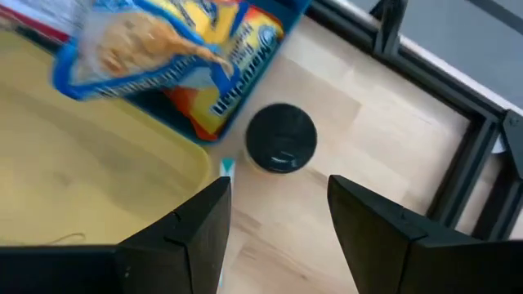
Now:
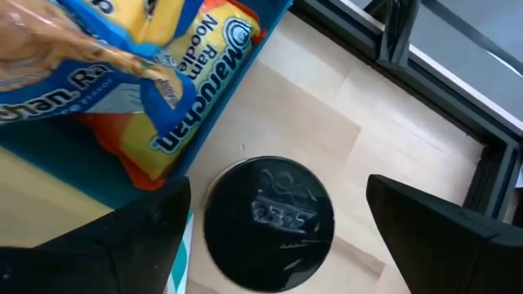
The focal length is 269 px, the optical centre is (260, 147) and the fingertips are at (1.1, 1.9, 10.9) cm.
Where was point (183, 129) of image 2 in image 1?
[229, 100]
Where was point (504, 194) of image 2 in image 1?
[480, 159]
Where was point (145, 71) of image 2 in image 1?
[216, 58]
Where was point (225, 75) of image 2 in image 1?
[258, 64]
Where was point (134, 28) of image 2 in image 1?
[205, 36]
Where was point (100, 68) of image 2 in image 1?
[190, 58]
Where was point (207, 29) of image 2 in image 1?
[247, 34]
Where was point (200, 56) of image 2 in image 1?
[242, 52]
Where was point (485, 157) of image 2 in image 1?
[470, 129]
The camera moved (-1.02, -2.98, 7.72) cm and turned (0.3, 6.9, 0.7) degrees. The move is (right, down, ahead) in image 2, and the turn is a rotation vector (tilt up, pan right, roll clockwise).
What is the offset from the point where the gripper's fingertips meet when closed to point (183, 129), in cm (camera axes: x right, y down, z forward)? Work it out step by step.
Match in image 1: (229, 100)
Lens distortion: small
With the camera's turn undone = (229, 100) rotated by (-0.3, -6.9, -0.7) degrees = (195, 101)
Shift in y = 101 - 129 = -28 px
Pixels from centre = 101 - 147 = -46 px
Depth = (focal length × move down - pixels from centre × move ahead) / shift = (269 × (-2.98) - (-46) × 7.72) / (-28) = (-801.62 - (-355.12)) / (-28) = -446.5 / (-28) = 15.9 cm
Right of the camera = (x - centre x) × depth / focal length = (183 - 260) × 15.9 / 269 = -4.6 cm
Down from the camera = (y - centre y) × depth / focal length = (129 - 147) × 15.9 / 269 = -1.1 cm
Offset = (right, down, depth) - fingertips = (-4.6, -1.1, 15.9) - (1.1, 1.9, 10.9) = (-5.7, -3.0, 5.0) cm
Would closing now pinch that exact spot? no
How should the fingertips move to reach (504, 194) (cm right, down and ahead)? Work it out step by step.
Match in image 1: (480, 159)
Lens distortion: small
With the camera's turn undone = (480, 159) rotated by (-0.3, -6.9, -0.7) degrees = (431, 157)
Shift in x = 431 - 504 = -73 px
Pixels from centre = 431 - 260 = 171 px
Depth = (focal length × move right - pixels from centre × move ahead) / shift = (269 × (-1.02) - 171 × 7.72) / (-73) = (-274.38 - 1320.12) / (-73) = -1594.5 / (-73) = 21.8 cm
Right of the camera ≈ 20.2 cm
Down from the camera ≈ 3.9 cm
Offset = (right, down, depth) - fingertips = (20.2, 3.9, 21.8) - (1.1, 1.9, 10.9) = (19.1, 2.0, 10.9) cm
Would closing now pinch that exact spot? no
